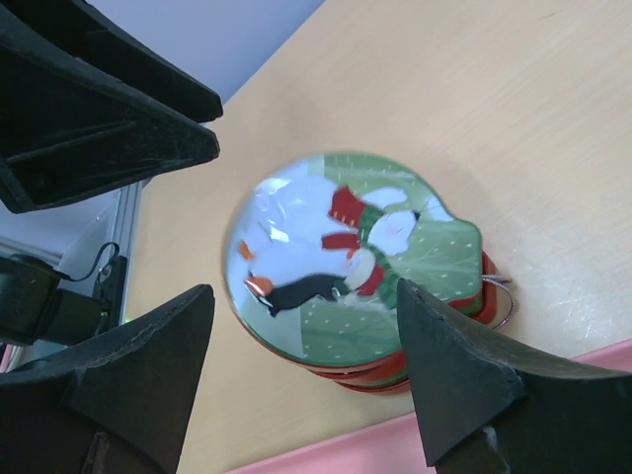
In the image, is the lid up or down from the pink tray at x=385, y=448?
up
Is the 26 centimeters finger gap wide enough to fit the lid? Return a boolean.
true
